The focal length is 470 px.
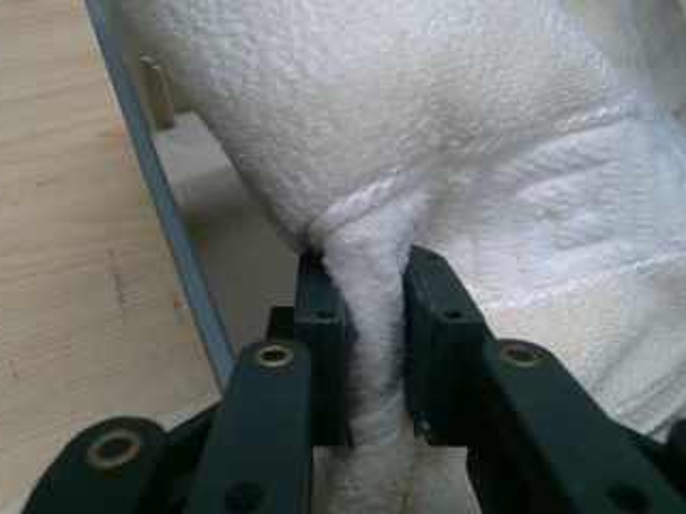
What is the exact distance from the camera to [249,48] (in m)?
0.076

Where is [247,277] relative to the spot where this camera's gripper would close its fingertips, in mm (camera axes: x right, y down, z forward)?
(-46, 1, 90)

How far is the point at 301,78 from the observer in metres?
0.080

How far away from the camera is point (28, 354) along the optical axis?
0.174 metres

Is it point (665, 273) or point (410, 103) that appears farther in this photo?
point (665, 273)

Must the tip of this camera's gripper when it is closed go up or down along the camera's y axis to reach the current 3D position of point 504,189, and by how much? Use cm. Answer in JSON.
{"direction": "up", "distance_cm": 2.4}

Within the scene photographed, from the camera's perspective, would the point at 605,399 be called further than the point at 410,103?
Yes

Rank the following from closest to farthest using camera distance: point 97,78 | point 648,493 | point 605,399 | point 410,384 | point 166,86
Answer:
point 648,493
point 410,384
point 605,399
point 166,86
point 97,78

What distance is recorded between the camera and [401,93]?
0.090 m

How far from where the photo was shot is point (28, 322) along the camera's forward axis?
0.596 feet

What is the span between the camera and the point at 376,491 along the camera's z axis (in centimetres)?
8.8

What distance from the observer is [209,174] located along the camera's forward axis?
0.770 ft

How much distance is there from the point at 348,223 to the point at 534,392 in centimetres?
4.2

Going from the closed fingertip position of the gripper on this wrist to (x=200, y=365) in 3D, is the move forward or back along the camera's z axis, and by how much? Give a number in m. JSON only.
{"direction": "forward", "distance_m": 0.067}

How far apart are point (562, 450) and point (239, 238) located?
0.180 m

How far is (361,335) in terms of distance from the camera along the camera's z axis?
0.289 ft

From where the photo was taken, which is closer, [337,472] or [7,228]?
[337,472]

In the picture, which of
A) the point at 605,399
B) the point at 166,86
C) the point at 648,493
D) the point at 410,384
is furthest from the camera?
the point at 166,86

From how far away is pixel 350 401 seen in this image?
89 millimetres

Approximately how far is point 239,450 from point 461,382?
0.041 meters

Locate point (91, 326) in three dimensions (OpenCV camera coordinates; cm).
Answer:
(-10.3, 2.8, 18.4)

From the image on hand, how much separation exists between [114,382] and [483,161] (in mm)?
153

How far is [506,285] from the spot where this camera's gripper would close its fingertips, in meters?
0.036

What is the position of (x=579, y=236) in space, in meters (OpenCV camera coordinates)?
(0.061, -0.005, 0.122)

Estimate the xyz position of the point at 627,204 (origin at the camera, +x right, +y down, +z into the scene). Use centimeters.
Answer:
(7.4, -1.4, 12.4)

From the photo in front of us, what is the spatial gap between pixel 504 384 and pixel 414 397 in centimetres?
2.4

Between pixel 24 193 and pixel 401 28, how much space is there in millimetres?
210
